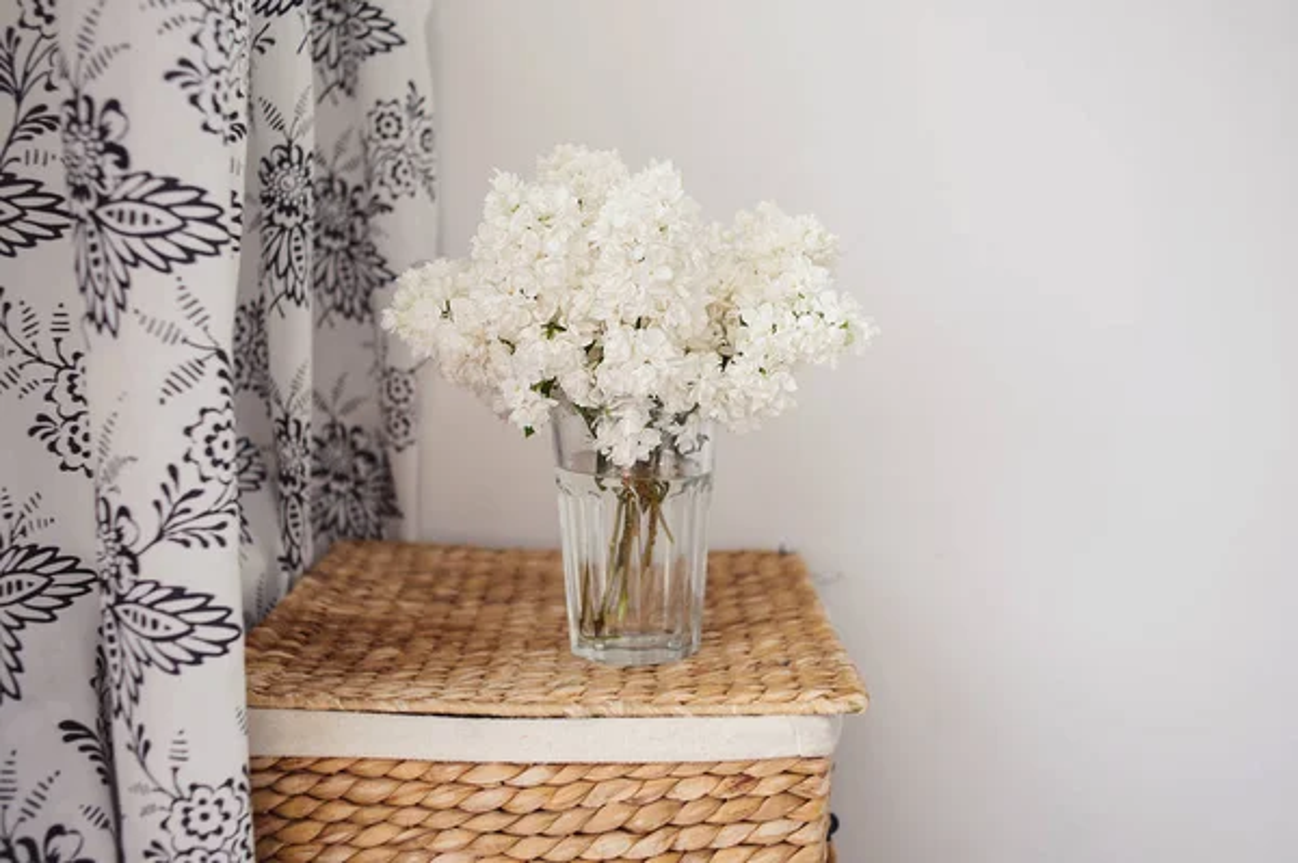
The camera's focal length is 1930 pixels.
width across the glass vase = 8.1 centimeters.
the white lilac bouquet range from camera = 98.7 centimeters.
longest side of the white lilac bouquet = 24.7 centimeters.
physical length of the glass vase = 14.3 centimeters.
